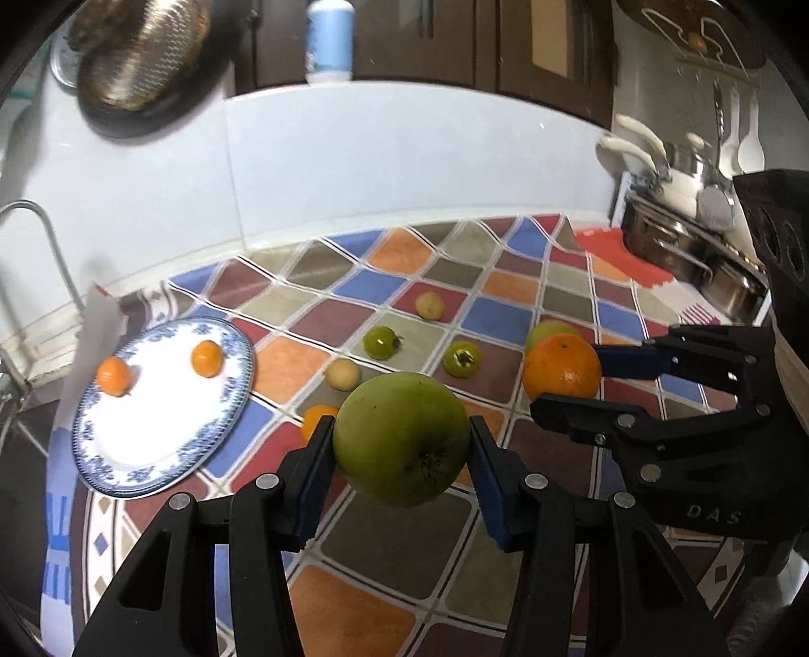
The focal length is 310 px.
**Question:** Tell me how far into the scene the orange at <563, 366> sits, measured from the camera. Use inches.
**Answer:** 5.1 in

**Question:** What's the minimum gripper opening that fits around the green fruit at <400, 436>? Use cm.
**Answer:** 4.8 cm

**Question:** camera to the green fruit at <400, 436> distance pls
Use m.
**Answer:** 0.093 m

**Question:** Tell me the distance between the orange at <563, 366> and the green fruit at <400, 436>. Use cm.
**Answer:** 8.6 cm

